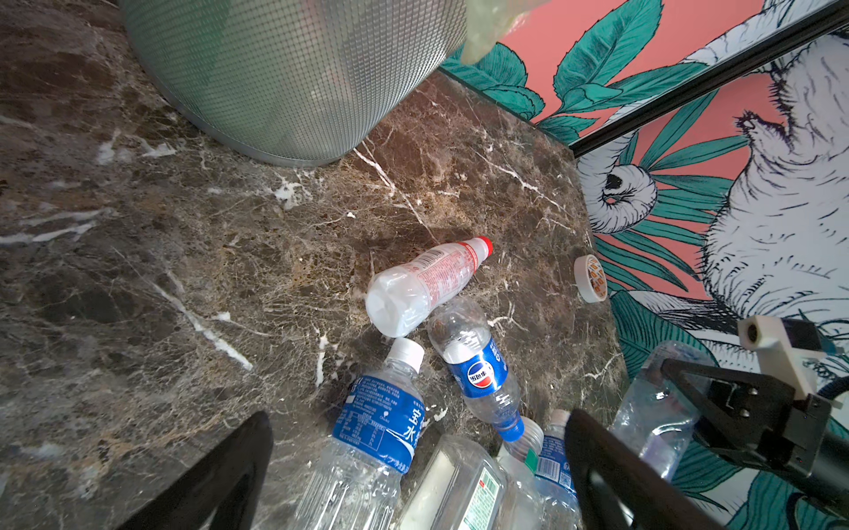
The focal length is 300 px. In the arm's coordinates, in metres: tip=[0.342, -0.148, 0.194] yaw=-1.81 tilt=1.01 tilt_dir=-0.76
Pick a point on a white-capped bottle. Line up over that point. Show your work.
White-capped bottle: at (378, 451)
Going straight down, the gripper lands at: (266, 399)
Gap right in the image ~ 0.063 m
Gap up in the image ~ -0.032 m
Image right, in the arm's axes = (cos(yaw), sin(yaw)) = (cos(-1.81), sin(-1.81)) = (-0.237, -0.972)
Image up, in the arm's axes = (-sin(yaw), cos(yaw)) = (0.972, -0.237)
Move = gap right * image right + gap up * image up = 0.063 * (-0.237, -0.972) + (-0.032) * (0.972, -0.237) = (-0.046, -0.054) m
Target = tip + move = (0.342, -0.148) + (-0.046, -0.054) = (0.296, -0.202) m
Length of the move = sqrt((-0.046)**2 + (-0.054)**2) = 0.071 m
Already lined up (within 0.02 m)? 0.071 >= 0.02, so no
